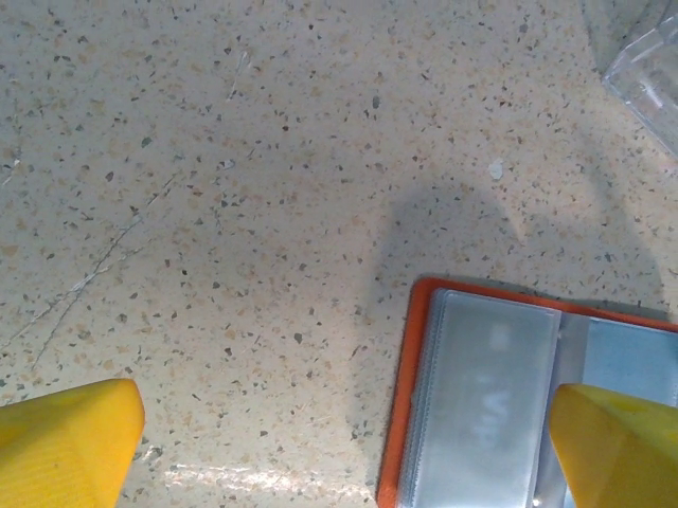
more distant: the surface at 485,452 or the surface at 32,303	the surface at 485,452
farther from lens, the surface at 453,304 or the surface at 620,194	the surface at 620,194
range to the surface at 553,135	19.7 cm
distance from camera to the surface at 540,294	19.3 cm
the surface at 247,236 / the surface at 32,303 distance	8.1 cm
